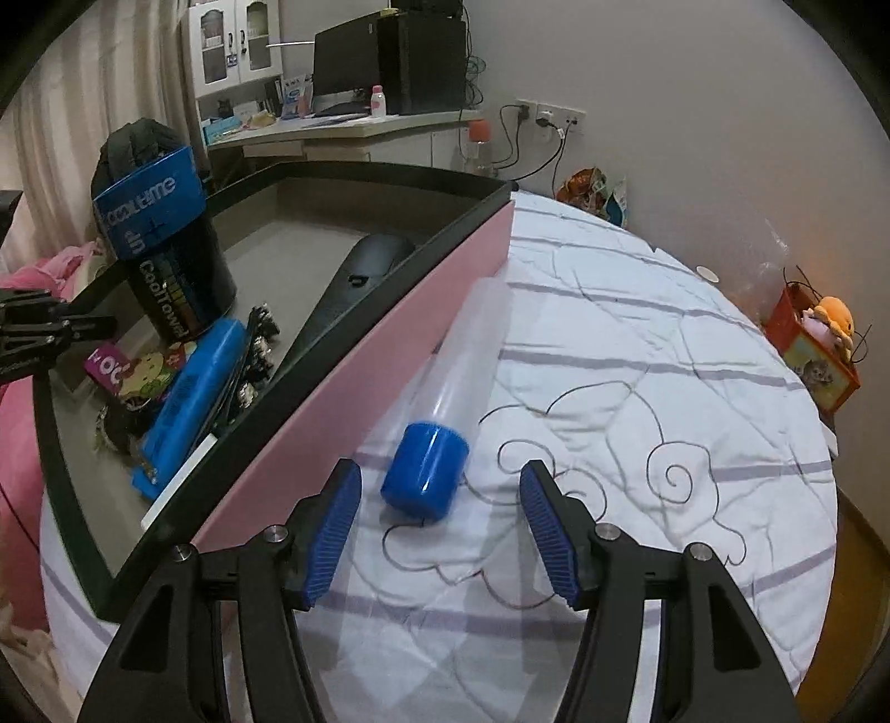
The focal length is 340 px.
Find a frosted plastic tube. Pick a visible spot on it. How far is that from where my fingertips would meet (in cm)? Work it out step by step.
Where the fingertips would meet: pixel (442, 475), depth ≈ 12.9 cm
Frosted plastic tube: pixel (421, 480), depth ≈ 10.4 cm
Ahead = object depth − fingertip depth = 10.4 − 12.9 = -2.5 cm
Right of the fingertips ≈ -0.6 cm
Down from the fingertips ≈ -0.5 cm
Straight-line distance = √(ahead² + right² + down²) = √((-2.5)² + (-0.6)² + (-0.5)²) = 2.6 cm
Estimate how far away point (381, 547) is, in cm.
10.6
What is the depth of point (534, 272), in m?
0.21
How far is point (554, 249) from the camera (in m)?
0.23
